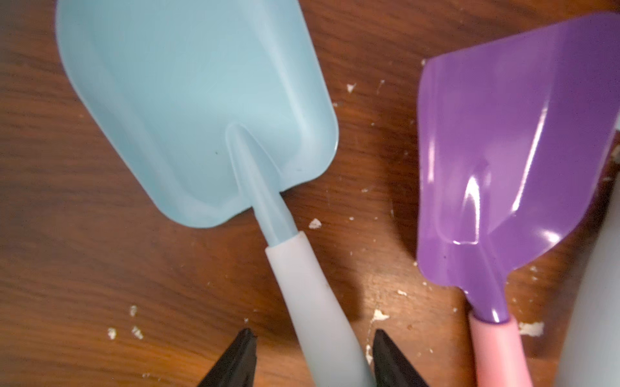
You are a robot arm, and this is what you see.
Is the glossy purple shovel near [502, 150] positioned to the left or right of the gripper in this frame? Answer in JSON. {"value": "right"}
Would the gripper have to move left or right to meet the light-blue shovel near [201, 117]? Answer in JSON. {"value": "left"}
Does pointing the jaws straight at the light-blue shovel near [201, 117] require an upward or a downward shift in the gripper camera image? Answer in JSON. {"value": "up"}
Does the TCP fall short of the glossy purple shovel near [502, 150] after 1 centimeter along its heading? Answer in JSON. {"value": true}
